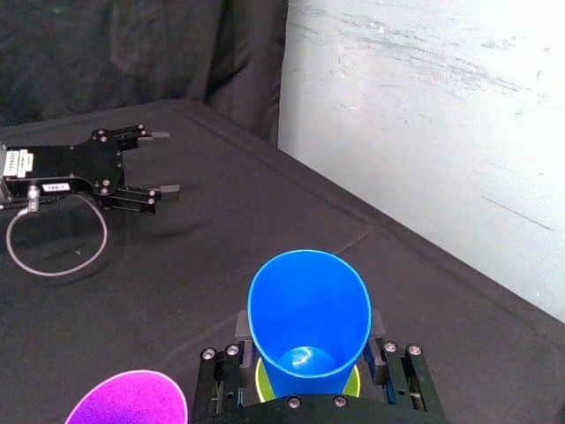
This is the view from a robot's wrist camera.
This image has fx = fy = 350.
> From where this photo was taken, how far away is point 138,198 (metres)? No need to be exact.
0.33 meters
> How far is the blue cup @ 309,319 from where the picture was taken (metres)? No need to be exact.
0.20 meters
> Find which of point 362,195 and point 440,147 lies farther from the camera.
point 362,195
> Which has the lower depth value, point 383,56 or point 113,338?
point 113,338
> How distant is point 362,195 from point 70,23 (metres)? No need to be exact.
0.71 meters
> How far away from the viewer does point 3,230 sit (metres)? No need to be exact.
0.41 meters
